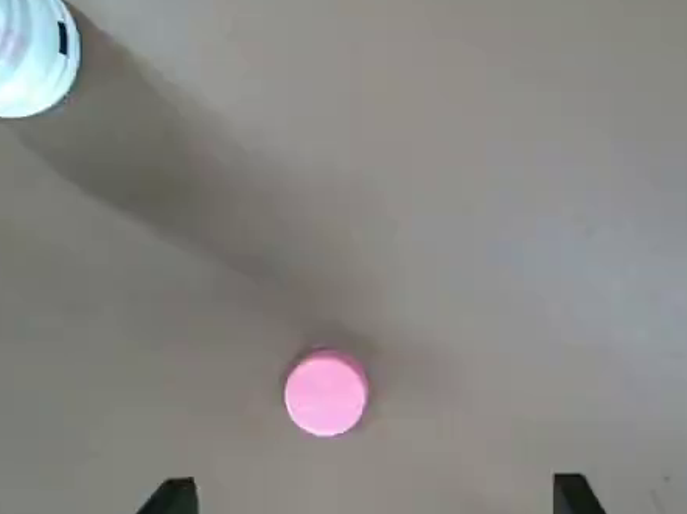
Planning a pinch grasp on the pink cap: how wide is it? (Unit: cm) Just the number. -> 4.0
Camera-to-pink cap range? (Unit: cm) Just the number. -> 29.0
